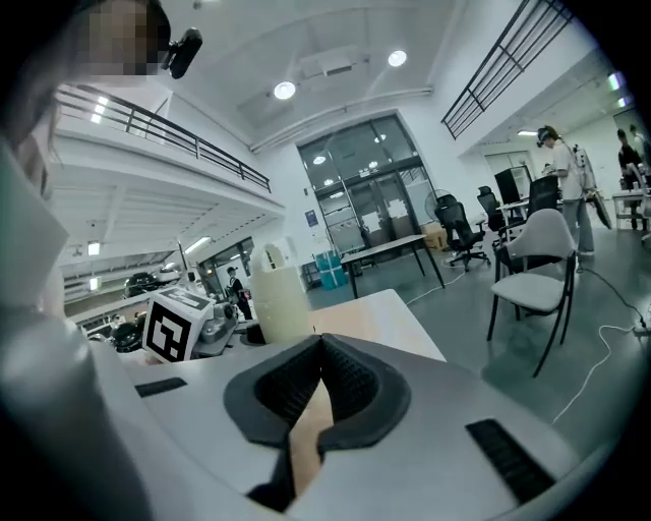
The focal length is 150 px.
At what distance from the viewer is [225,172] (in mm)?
2126

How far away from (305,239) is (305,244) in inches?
5.78

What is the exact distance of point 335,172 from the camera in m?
4.265

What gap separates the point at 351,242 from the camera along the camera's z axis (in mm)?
4324

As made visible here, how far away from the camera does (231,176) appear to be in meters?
2.275

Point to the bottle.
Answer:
[277, 296]

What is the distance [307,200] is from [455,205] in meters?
3.573

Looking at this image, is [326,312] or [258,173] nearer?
[326,312]

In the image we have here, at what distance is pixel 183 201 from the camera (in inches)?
79.59

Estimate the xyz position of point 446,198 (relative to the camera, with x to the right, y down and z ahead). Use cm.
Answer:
(174.6, -83.8, 176.9)

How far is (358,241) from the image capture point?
429.2 cm

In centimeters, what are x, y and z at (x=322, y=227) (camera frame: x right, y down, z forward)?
(-1.0, -85.8, 428.0)

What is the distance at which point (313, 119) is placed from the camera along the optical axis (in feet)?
11.736

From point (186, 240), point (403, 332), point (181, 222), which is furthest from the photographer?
point (186, 240)

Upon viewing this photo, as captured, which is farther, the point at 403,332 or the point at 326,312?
the point at 326,312

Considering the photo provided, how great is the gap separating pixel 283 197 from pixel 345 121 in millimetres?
3056

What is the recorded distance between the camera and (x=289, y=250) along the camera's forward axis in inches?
168.93

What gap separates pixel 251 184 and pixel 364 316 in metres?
3.375
